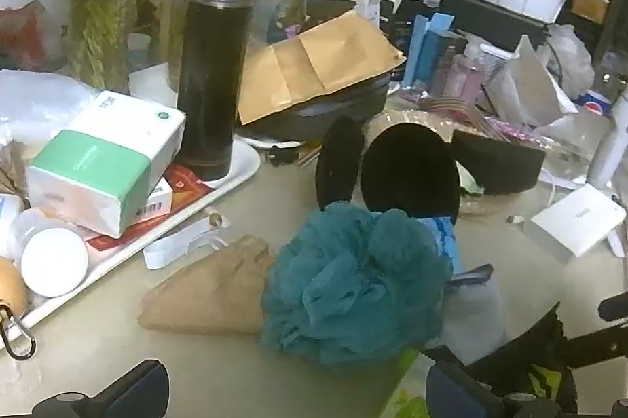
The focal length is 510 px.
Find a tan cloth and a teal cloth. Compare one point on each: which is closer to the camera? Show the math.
Tan cloth: pixel (213, 295), depth ~ 38.3 cm
Teal cloth: pixel (353, 289), depth ~ 32.1 cm
Comparison: 32.1 < 38.3
Answer: teal cloth
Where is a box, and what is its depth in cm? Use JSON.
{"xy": [100, 167], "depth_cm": 37.3}
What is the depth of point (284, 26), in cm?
75.7
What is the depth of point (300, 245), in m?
0.351
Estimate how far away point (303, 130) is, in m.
0.588
